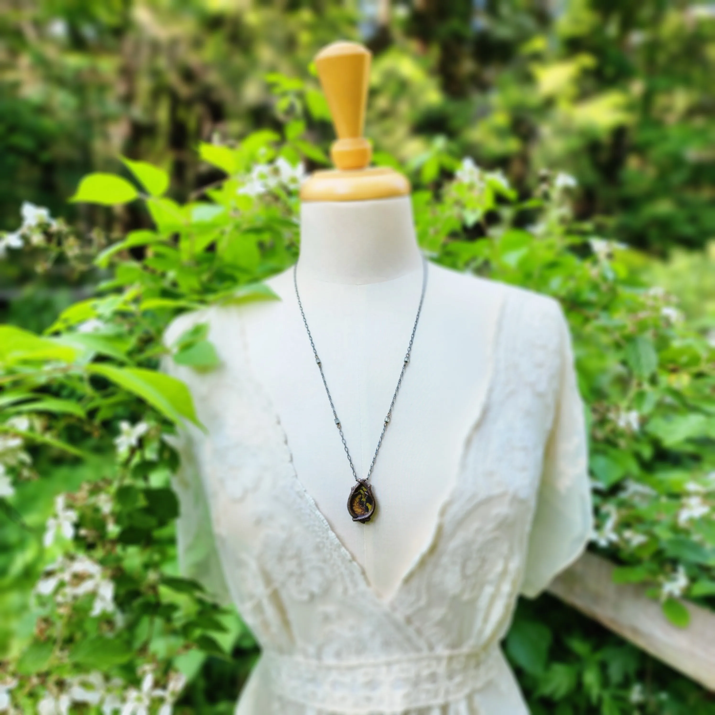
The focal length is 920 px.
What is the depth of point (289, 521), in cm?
86.5
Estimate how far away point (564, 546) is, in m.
1.01
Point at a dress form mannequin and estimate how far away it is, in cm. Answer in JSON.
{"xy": [365, 369], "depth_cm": 89.9}
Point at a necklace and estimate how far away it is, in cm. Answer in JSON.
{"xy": [362, 488], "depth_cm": 85.3}
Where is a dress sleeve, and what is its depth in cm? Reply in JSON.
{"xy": [561, 483], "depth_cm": 98.2}
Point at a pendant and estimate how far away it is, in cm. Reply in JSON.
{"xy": [361, 502], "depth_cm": 85.4}
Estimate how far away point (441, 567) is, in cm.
87.0
